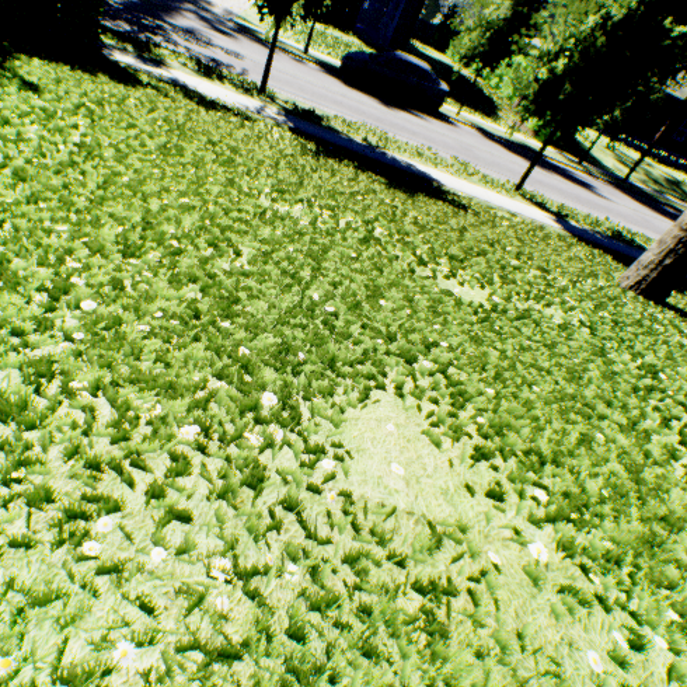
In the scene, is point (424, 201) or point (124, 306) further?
point (424, 201)

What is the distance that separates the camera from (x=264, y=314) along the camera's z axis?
3.22 m

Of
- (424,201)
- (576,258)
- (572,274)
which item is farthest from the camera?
(576,258)

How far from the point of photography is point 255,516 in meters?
1.93

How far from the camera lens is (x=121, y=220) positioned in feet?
11.3

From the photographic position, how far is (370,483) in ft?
7.77

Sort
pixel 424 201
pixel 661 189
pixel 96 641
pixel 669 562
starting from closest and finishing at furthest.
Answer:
pixel 96 641, pixel 669 562, pixel 424 201, pixel 661 189

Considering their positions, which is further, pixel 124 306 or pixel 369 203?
pixel 369 203

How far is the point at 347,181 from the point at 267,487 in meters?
7.05

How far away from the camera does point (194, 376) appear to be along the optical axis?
2.39m

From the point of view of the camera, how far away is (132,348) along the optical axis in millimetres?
2427

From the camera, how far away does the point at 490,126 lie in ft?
78.2

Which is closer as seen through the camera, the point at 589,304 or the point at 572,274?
the point at 589,304

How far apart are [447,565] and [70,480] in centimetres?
170

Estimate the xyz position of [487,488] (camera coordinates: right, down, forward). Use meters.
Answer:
(0.81, 0.83, 2.69)

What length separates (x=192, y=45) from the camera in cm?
1418

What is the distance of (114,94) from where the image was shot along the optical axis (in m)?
7.10

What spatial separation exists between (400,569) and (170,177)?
452 centimetres

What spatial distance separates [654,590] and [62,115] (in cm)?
716

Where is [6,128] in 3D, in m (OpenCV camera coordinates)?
(-3.32, -2.12, 4.09)

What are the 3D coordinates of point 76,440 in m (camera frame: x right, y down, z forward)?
(-1.17, 0.42, 1.86)

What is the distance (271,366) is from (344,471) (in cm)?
82

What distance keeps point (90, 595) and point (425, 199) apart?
9265 mm
